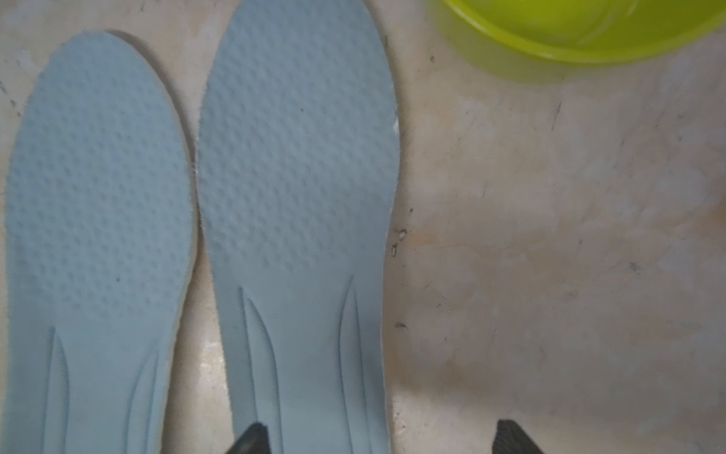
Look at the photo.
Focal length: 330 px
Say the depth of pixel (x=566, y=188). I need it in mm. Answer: 127 millimetres
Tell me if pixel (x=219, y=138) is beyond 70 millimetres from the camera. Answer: yes
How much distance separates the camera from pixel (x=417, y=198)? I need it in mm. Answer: 134 millimetres
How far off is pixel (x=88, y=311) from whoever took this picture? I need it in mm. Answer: 148 millimetres
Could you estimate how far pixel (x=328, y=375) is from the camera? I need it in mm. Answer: 138 millimetres
